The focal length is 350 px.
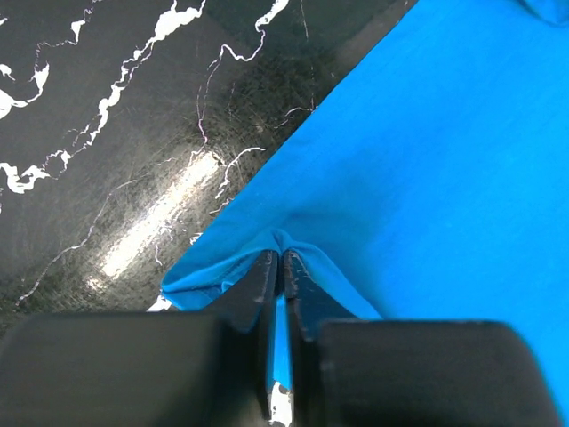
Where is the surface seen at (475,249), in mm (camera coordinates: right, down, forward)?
(116, 20, 211)

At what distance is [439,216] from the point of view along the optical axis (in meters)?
0.21

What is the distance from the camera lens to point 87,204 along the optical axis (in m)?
0.20

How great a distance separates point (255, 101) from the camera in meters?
0.20

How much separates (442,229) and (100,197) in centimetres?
20.5

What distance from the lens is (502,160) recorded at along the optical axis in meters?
0.21

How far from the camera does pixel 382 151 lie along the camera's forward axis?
201 mm

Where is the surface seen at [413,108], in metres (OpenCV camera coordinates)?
(0.074, -0.063, 0.199)

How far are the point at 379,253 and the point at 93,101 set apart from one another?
0.617 ft

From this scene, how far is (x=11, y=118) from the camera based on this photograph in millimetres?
196

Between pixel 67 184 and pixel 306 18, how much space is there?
0.552 feet

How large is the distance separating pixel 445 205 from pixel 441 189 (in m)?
0.01

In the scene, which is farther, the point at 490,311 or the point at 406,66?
the point at 490,311

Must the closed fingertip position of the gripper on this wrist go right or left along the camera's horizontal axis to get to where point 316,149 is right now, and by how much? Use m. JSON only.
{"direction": "right", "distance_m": 0.020}

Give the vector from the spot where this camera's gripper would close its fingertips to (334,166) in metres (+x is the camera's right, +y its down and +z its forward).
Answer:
(0.030, -0.048, 0.050)

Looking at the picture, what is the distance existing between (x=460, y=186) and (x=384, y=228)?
5.2cm

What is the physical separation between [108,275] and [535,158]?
267mm

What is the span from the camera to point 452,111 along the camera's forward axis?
201 mm

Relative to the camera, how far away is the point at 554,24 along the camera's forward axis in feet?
0.65

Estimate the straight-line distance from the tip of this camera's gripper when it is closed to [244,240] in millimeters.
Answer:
55

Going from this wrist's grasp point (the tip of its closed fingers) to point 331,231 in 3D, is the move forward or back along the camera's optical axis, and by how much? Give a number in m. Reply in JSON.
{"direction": "forward", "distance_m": 0.054}

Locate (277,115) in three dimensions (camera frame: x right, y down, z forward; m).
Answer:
(-0.005, -0.059, 0.201)

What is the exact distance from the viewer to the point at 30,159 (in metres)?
0.20
